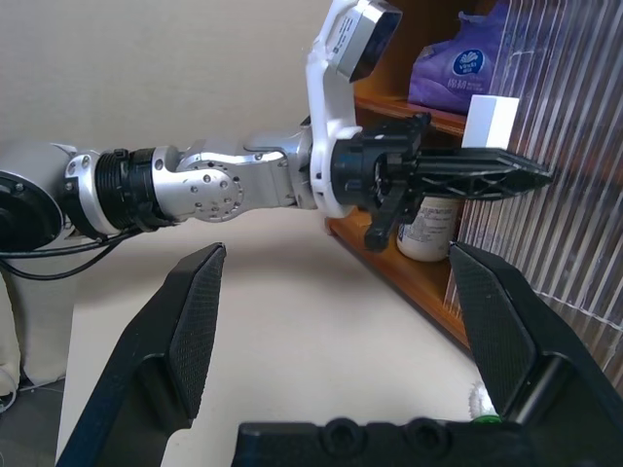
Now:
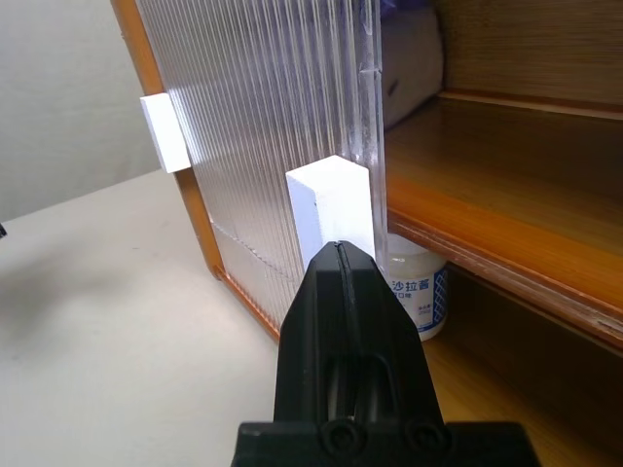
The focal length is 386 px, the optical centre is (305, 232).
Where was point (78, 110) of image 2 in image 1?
[194, 94]
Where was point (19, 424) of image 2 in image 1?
hidden
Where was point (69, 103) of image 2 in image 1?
[189, 87]
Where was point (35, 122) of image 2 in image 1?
[158, 96]
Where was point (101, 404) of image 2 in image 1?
[243, 298]
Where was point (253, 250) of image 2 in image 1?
hidden
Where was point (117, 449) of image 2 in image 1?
[261, 326]
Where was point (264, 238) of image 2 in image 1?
hidden
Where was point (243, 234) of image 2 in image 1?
hidden
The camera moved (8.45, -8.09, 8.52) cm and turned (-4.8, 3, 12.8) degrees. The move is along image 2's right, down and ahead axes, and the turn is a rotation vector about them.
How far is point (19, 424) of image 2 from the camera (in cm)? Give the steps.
Match in image 1: hidden, so can't triangulate
Depth ≈ 27.6 cm
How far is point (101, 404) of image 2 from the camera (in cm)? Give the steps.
Match in image 1: (243, 298)
Lens distortion: small
Corrected for the turn = (243, 298) rotated by (4.8, -3, -12.8) degrees = (236, 280)
Disparity in x = 236 − 101 = 135 px
Pixels from centre = 236 − 305 = -69 px
Depth = (focal length × move right − pixels from centre × move ahead) ÷ disparity = (386 × 8.45 − (-69) × 8.52) ÷ 135 = (3261.7 − (-587.88)) ÷ 135 = 3849.58 ÷ 135 = 28.5 cm
